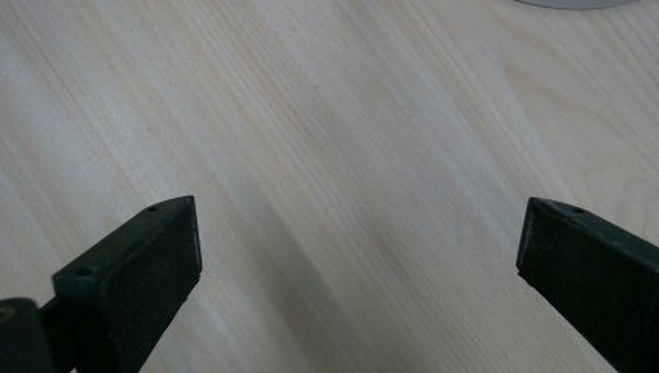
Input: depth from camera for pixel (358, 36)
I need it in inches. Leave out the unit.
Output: 5.8
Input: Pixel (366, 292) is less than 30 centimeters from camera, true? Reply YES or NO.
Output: YES
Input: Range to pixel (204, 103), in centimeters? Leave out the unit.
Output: 13.9
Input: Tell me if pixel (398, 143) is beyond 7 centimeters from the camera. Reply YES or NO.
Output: YES
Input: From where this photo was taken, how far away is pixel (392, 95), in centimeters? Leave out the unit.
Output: 14.7
